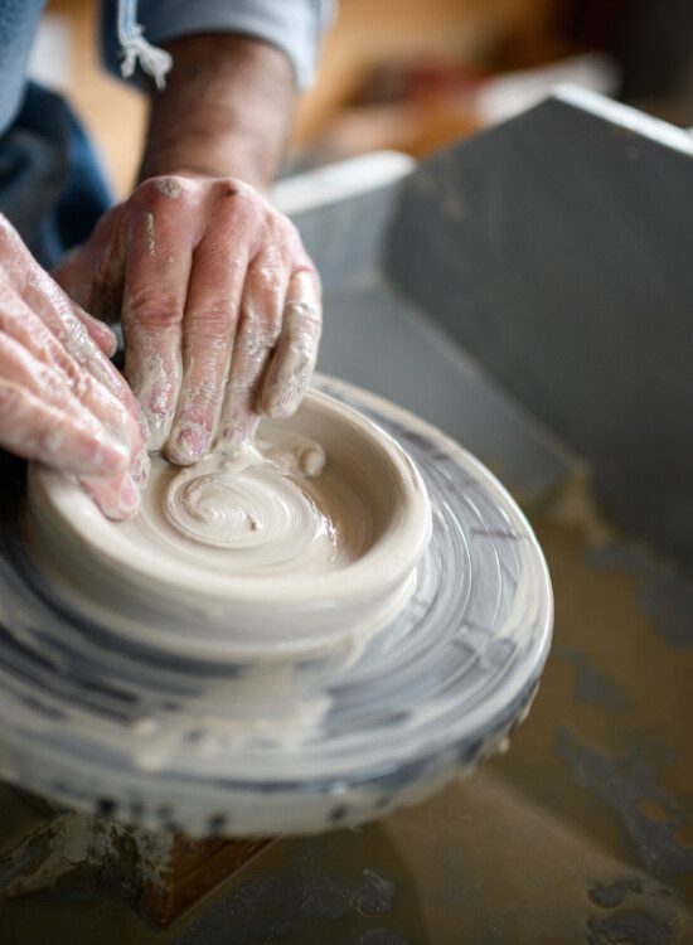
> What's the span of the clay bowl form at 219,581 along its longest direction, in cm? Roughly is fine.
around 18 cm
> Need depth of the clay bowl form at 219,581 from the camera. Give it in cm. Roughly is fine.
around 68 cm
